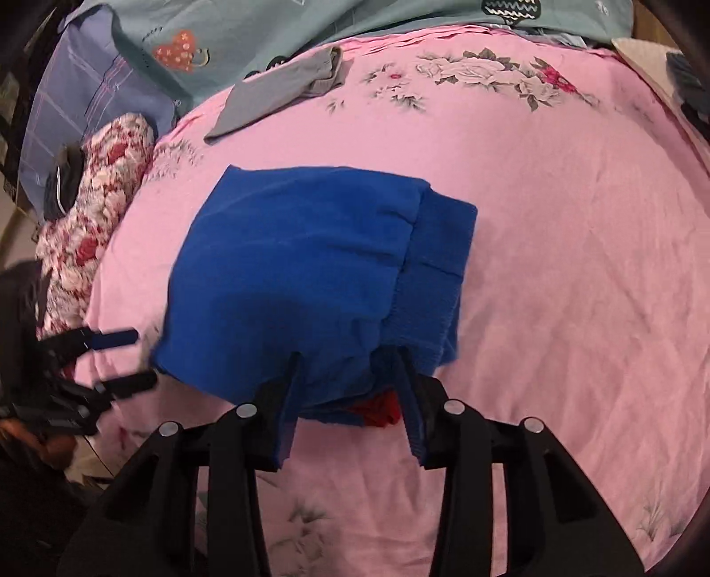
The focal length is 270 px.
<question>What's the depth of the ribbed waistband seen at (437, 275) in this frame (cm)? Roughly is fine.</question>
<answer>13 centimetres</answer>
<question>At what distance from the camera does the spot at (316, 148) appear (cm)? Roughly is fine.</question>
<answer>28 centimetres</answer>
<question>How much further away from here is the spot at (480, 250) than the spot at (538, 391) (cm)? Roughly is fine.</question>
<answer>5 centimetres</answer>
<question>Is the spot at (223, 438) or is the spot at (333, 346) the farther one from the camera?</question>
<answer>The spot at (333, 346)</answer>
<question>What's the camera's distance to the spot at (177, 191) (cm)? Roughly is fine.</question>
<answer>38 centimetres</answer>
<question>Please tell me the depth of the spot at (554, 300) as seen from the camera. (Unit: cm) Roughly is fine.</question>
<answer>13 centimetres</answer>
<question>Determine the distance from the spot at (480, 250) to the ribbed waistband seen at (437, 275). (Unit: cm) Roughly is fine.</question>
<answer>6 centimetres</answer>
